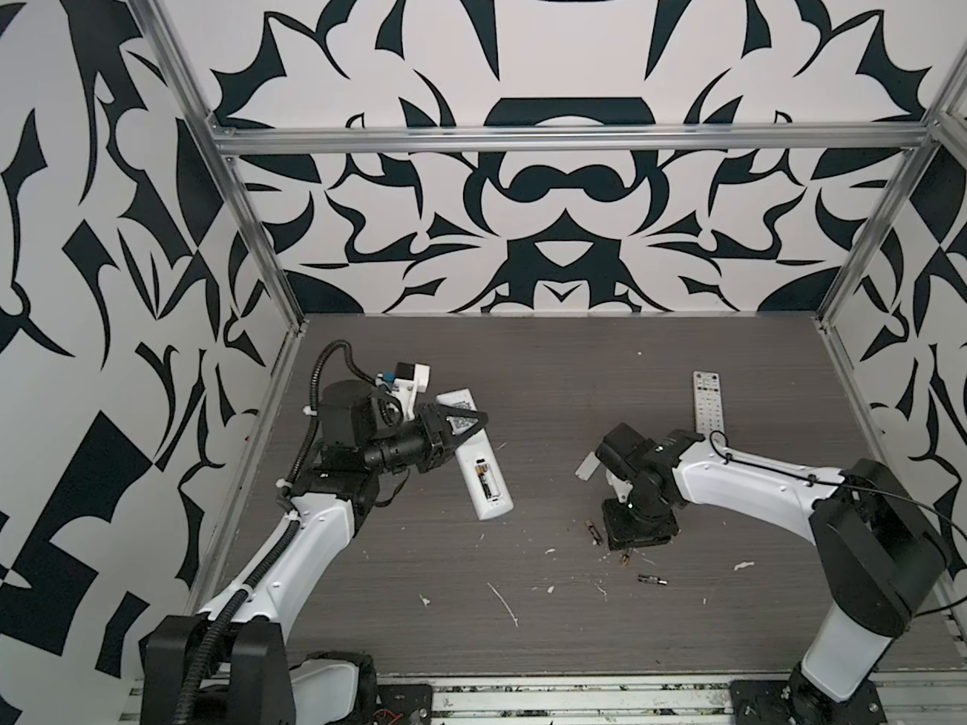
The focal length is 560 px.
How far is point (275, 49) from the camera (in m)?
0.86
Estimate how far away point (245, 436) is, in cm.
108.7
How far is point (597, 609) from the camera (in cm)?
84.6
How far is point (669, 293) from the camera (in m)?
1.23
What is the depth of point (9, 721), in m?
0.59
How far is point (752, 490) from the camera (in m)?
0.56
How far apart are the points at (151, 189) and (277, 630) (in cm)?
72.5
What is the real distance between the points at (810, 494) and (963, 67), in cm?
77.9
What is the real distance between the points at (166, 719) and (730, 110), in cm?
104.9
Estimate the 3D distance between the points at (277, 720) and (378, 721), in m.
0.35
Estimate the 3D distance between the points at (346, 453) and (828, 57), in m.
0.91
